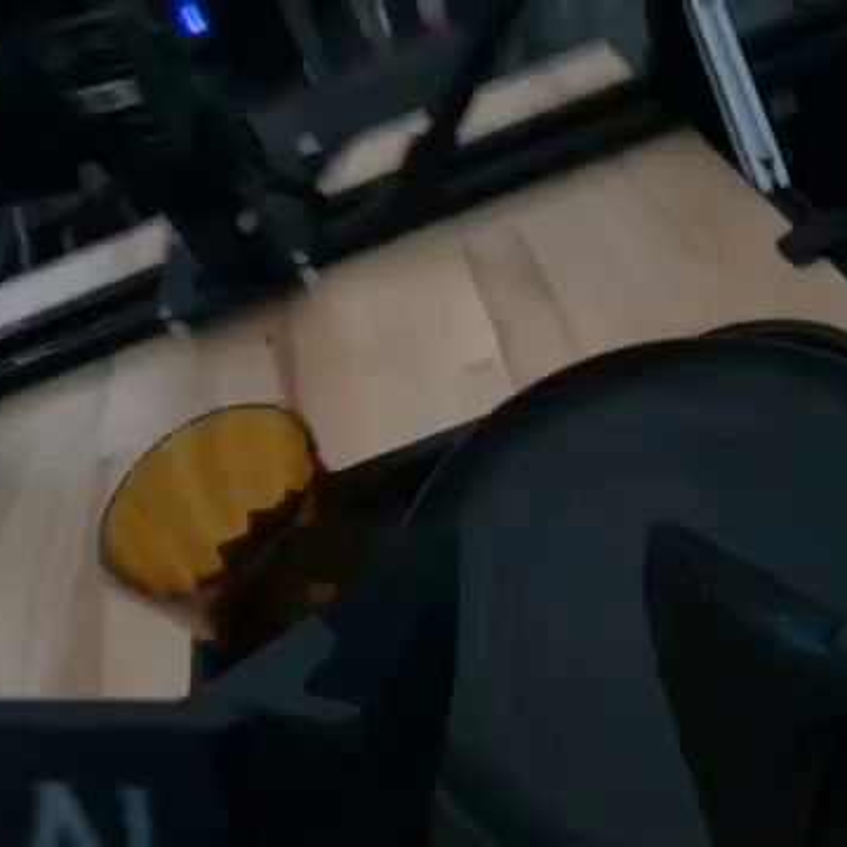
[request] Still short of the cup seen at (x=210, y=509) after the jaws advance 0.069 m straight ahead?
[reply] Yes
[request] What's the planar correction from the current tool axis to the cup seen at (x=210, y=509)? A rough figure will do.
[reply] The gripper should go 0.12 m to the left and 0.07 m down.
